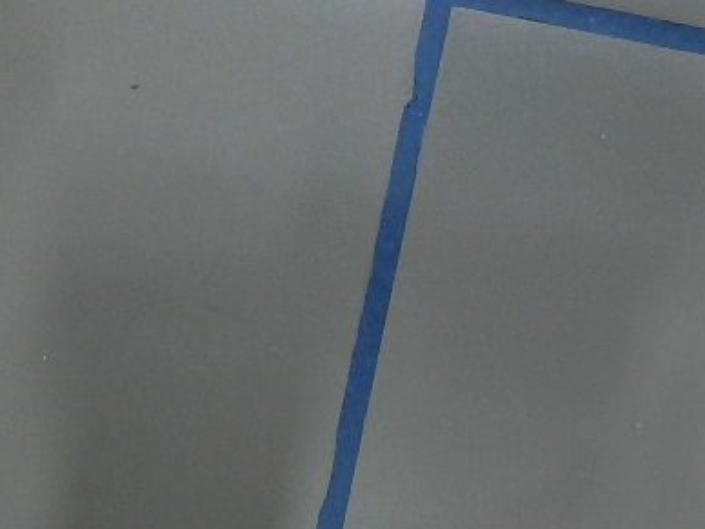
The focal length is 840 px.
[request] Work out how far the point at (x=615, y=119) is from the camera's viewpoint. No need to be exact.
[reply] Looks like 32 cm.
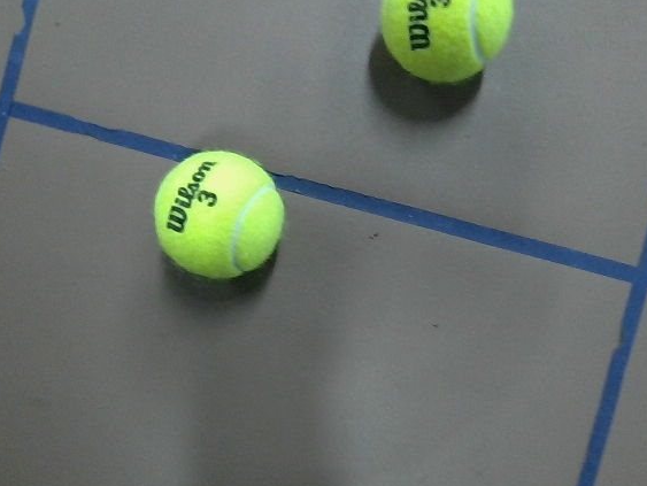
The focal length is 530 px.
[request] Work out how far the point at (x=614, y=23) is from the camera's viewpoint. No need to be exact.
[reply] Looks like 31 cm.
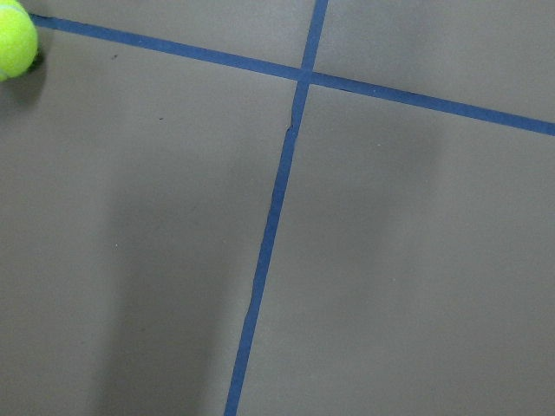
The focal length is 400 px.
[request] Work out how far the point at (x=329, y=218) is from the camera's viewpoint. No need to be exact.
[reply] Looks like 33 cm.
